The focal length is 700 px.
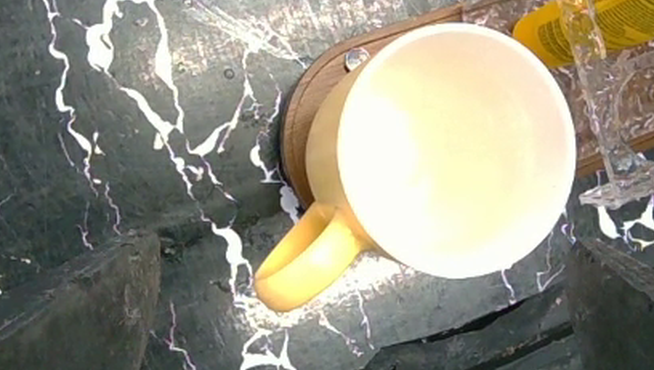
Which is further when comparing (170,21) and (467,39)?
(170,21)

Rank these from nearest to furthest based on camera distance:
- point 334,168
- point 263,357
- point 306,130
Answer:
point 334,168
point 306,130
point 263,357

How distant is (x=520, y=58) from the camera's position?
221mm

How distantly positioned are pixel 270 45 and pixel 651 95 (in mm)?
172

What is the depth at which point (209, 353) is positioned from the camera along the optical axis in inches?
12.94

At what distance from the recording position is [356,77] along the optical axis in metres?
0.210

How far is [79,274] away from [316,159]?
12.1 cm

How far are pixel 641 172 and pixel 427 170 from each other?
95 millimetres

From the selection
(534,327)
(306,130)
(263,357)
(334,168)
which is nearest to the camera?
(334,168)

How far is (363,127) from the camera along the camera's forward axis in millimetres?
211

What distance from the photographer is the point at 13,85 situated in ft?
1.018

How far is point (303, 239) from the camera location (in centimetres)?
24.1

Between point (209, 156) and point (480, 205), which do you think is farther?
point (209, 156)

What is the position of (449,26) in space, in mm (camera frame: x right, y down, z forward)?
(39, -50, 215)

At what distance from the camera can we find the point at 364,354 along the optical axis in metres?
0.344

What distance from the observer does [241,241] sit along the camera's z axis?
0.331m

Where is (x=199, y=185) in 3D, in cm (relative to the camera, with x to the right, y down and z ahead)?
(-5.9, 0.0, 32.7)

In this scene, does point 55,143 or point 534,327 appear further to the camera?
point 534,327

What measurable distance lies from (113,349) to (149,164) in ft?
0.668

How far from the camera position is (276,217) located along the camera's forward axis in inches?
13.16

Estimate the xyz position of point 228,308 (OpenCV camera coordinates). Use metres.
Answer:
(-0.046, 0.058, 0.330)

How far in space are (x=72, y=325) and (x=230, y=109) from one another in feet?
0.743

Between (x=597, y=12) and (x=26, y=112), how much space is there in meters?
0.242
